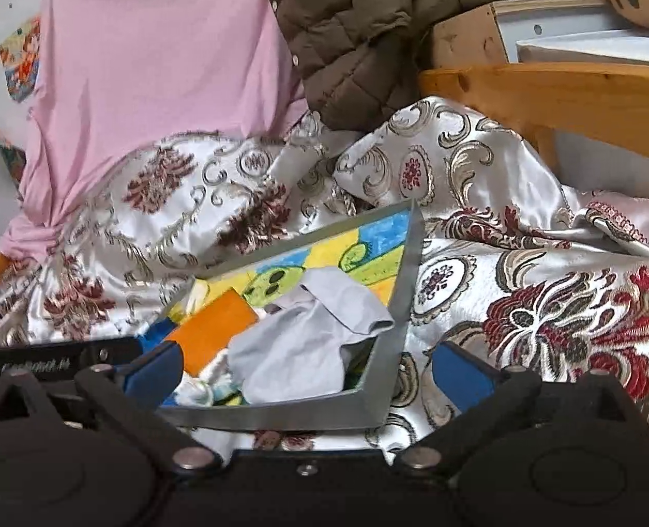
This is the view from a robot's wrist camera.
Operator: How far is the spot at (11, 454) from where the picture was taken?
Robot: I'd say 0.044 metres.
Operator: Tell me the distance between the camera and the spot at (169, 441).
Robot: About 0.059 metres.
Operator: Estimate depth: the spot at (447, 382).
Robot: Looks like 0.116 metres.
Operator: From this vantage point, how far off is the spot at (494, 500)?
Robot: Roughly 0.044 metres from the viewpoint.
Operator: What's the distance from my viewpoint to the spot at (553, 375)?
Robot: That's 0.178 metres.
Operator: Given the spot at (28, 383) and the spot at (217, 514), return the one farther from the camera.
Robot: Looks like the spot at (28, 383).
